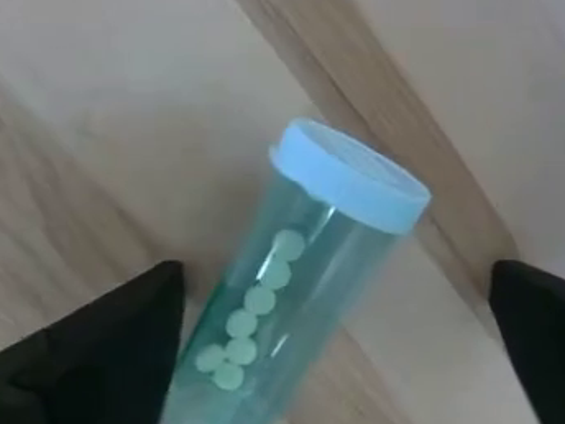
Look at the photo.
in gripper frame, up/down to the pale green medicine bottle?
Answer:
Looks like 2.4 cm up.
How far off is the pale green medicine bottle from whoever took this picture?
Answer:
The depth is 8.8 cm.
